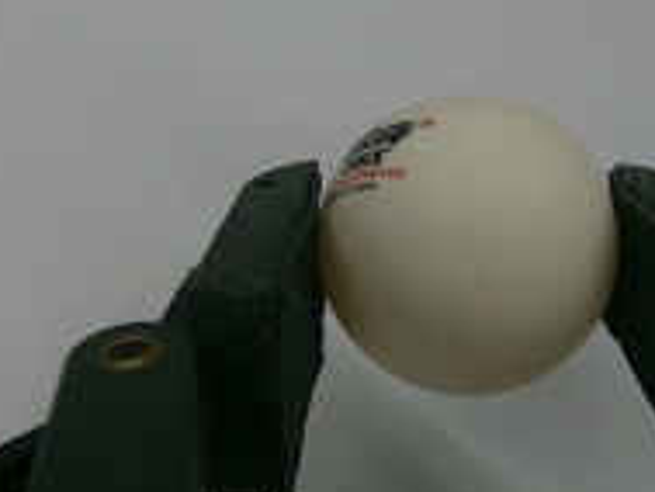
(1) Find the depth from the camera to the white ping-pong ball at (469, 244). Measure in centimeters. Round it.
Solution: Maybe 8 cm.
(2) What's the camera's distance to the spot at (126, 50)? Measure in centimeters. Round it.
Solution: Maybe 18 cm.
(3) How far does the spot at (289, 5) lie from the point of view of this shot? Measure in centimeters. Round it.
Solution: Estimated at 19 cm.
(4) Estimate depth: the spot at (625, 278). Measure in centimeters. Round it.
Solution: I'd estimate 9 cm.
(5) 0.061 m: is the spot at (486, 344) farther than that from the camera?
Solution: Yep
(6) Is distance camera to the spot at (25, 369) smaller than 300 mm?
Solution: Yep
